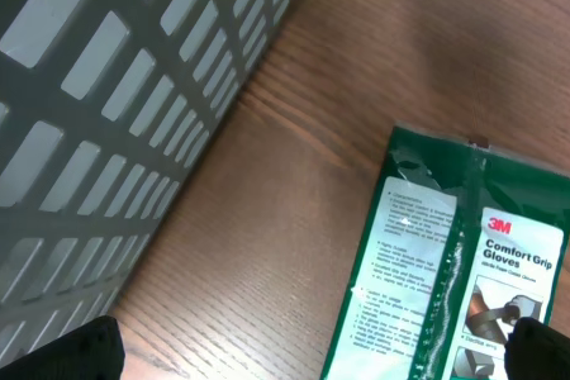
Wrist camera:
sideways move to the green glove pack @ x=466, y=237: Right by 104 millimetres.
camera range to the green glove pack @ x=466, y=237: 278 millimetres.
the grey basket @ x=77, y=65 horizontal side vs hand: Left.
fingertip approach offset of the grey basket @ x=77, y=65: 45 millimetres.
